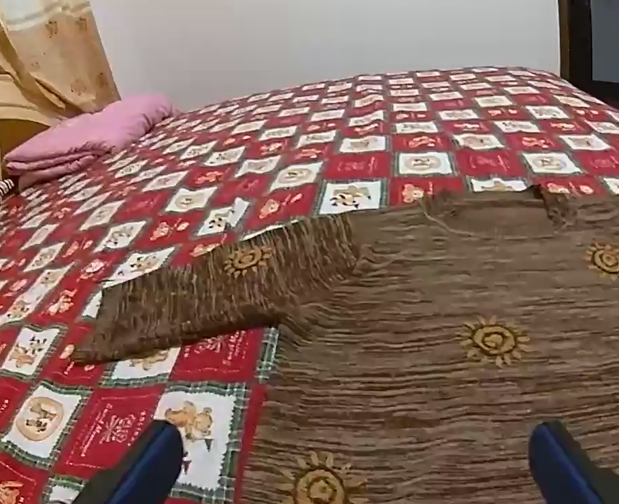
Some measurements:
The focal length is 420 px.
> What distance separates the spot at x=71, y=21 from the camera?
157.8 cm
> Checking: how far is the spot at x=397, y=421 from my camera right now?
24.4 cm
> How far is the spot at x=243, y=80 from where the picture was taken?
214.4 cm
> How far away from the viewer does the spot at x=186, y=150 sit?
97.1 cm
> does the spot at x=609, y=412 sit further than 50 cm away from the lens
No
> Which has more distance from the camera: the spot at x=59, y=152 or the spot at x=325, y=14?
The spot at x=325, y=14
